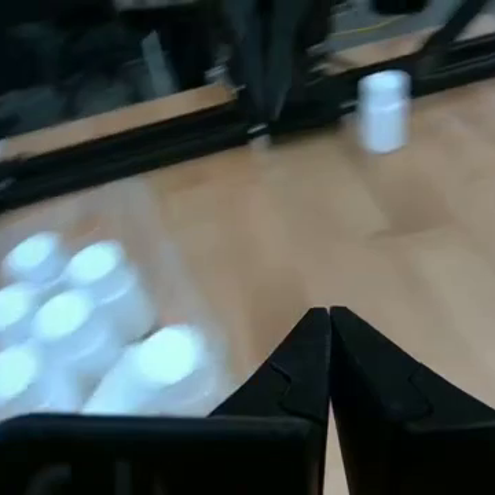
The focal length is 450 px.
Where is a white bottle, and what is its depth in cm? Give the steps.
Pixel: (384, 88)
Endpoints: (384, 72), (384, 153)
Size in the image = 153 - 72 = 81 px
True size ≈ 7.7 cm
Depth = focal length · true size / size in the image = 450 · 7.7 / 81 = 42.8 cm
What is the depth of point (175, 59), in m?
0.73
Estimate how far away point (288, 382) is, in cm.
6.8
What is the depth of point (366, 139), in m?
0.46
